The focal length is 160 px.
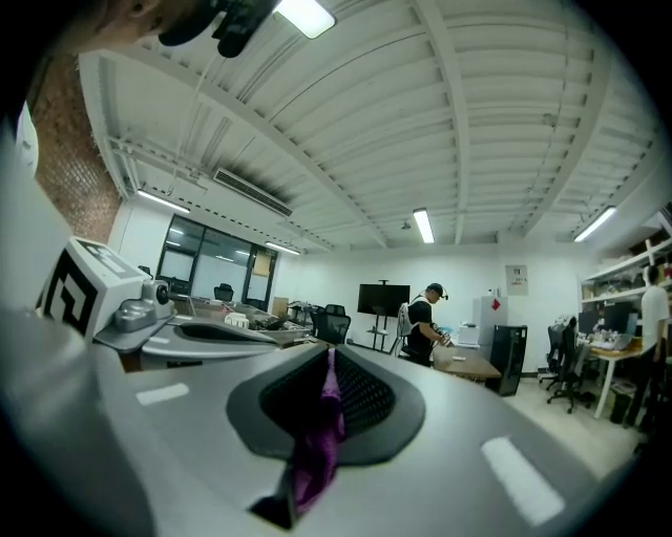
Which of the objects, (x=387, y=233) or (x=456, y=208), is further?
(x=387, y=233)

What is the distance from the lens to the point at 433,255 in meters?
3.281

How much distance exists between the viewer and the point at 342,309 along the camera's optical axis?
2523 mm

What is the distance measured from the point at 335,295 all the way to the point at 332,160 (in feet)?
11.570

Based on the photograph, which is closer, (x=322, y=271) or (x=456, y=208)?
(x=456, y=208)

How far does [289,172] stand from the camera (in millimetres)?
2105

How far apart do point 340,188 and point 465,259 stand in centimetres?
301.6

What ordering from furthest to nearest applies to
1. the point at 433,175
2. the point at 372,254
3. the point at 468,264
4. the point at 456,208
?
the point at 372,254 → the point at 468,264 → the point at 456,208 → the point at 433,175

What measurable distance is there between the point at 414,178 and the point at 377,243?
232.8 cm

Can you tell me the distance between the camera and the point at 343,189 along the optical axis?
2.354m

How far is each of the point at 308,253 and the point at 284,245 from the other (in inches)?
40.23

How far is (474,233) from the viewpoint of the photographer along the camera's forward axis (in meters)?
2.685

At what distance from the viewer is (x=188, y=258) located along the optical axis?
329.8 cm

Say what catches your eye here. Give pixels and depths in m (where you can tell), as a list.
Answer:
- TV (381, 299): 3.568 m
- strip light (423, 223): 2.211 m
- person (426, 322)
- white ribbed ceiling (473, 115)
- brick wall (64, 136)

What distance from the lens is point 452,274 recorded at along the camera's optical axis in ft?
9.747

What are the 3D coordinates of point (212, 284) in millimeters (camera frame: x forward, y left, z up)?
(3782, 3373, -474)

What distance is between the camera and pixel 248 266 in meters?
4.508

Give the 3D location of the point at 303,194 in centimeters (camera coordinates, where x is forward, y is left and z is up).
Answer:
(262.1, 51.6, 130.3)
